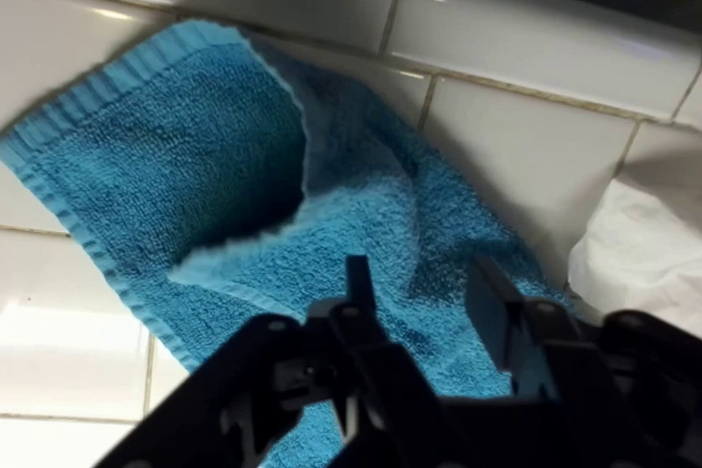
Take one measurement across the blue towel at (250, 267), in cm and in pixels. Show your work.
Real span ~ 15.8 cm
Edge pixels: (168, 347), (402, 121)
Apparent span = sqrt((402 - 168)**2 + (347 - 121)**2) = 325 px
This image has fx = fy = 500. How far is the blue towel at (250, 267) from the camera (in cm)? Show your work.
Depth = focal length * real span / apparent span = 500 * 15.8 / 325 = 24.3 cm
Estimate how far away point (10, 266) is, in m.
0.233
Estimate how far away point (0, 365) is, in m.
0.254
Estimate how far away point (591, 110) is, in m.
0.241
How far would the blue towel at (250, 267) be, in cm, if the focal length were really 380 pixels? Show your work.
Depth = focal length * real span / apparent span = 380 * 15.8 / 325 = 18.5 cm
